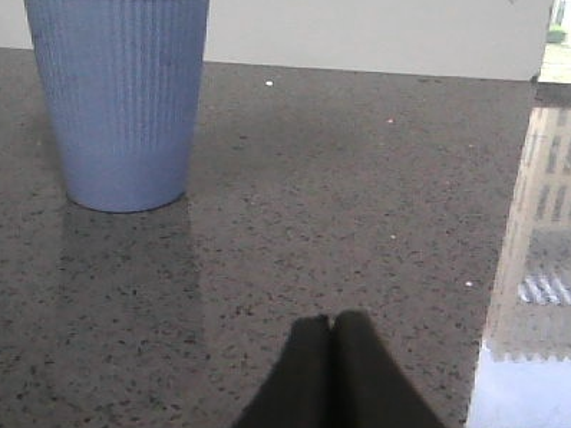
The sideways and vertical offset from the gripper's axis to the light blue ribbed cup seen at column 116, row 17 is 8.4cm to the left and 3.2cm up.
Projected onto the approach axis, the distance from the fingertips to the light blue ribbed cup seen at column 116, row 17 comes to 18.4cm.
